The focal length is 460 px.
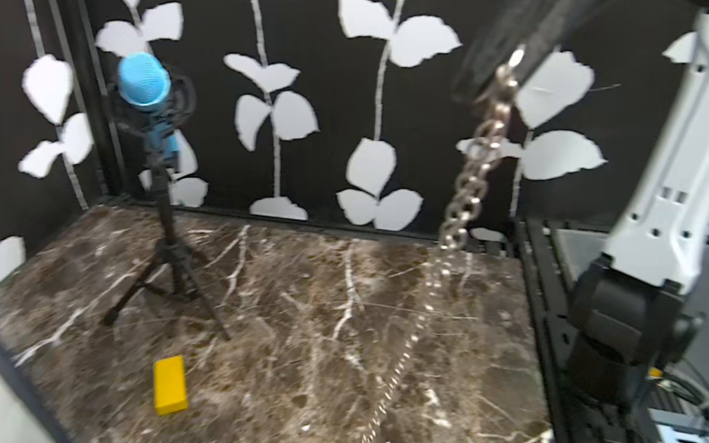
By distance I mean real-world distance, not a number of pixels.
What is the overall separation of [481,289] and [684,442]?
0.785 ft

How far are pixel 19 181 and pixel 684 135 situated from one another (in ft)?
2.602

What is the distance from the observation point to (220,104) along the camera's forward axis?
2.493 feet

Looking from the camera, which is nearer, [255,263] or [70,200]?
[255,263]

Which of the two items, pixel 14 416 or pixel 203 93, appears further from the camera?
pixel 203 93

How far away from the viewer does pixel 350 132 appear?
2.457 ft

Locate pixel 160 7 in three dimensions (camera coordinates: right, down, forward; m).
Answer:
(-0.309, -0.317, 0.697)

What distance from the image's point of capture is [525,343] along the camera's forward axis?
1.808ft

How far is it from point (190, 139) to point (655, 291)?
70.0cm

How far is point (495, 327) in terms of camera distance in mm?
571

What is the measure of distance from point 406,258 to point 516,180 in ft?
0.713

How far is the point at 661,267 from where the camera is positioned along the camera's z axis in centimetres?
38.6

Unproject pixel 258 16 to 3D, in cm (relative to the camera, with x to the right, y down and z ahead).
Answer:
(-14.9, -28.9, 68.2)

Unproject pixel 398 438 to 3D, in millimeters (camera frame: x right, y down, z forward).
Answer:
(39, 194, 444)

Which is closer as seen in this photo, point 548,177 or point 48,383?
point 48,383

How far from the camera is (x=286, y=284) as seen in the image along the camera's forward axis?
0.622 m

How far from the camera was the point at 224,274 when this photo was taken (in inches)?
25.02

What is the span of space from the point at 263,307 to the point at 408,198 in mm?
321

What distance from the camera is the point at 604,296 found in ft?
1.346

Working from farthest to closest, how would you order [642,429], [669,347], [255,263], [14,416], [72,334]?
[255,263] > [72,334] > [642,429] > [669,347] > [14,416]

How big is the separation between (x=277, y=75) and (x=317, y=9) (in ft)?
0.369

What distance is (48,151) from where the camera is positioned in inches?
27.22

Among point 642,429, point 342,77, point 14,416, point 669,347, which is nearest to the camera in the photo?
point 14,416
